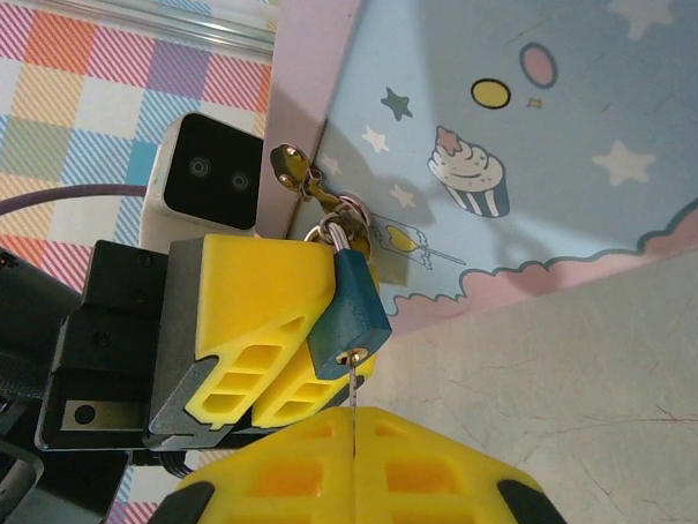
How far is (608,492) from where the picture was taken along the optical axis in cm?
16.0

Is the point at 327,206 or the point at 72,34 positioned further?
the point at 72,34

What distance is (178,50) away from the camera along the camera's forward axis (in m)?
0.73

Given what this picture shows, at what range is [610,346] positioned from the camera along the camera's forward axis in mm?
169

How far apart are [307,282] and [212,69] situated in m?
0.74

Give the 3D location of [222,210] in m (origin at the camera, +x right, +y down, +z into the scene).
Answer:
(-0.051, -0.021, 0.183)

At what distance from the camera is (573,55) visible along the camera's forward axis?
56 mm

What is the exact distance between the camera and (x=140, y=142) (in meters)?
0.70

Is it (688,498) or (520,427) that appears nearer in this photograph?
(688,498)

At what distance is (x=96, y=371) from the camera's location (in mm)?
142

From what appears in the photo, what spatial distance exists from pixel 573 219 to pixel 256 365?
0.08 metres

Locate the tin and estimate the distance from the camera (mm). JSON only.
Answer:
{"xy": [537, 120], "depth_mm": 66}

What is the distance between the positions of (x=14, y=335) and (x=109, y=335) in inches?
2.94

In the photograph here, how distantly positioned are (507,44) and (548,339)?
0.17m

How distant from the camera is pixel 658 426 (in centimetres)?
14.6

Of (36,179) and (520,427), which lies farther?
(36,179)

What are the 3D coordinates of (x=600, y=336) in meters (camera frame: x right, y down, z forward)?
(0.097, 0.029, 0.175)

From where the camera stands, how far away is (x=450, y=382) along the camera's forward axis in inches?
11.30

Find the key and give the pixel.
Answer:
(353, 394)
